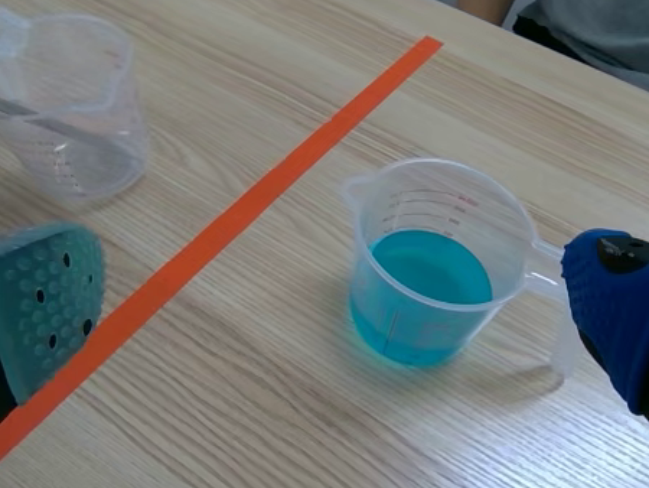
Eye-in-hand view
In this image, is the blue cup located at 421,276 over 50cm away from the camera? (Y/N)

N.

I'd like the distance from the camera to the spot at pixel 550,480. (in cm)

28.4

between the spot at pixel 88,399 and the spot at pixel 205,36 which is further from camera

spot at pixel 205,36

how far away is the blue cup located at 421,276 from the spot at pixel 550,480
(in cm)

12.8

how much farther is the spot at pixel 594,149 compared to the spot at pixel 241,364
(in cm)

11.6

The spot at pixel 586,68 — depth? (in cm)

50.4

Using depth, how far is the spot at pixel 309,5 from the spot at pixel 241,364? (in cm)

37.0

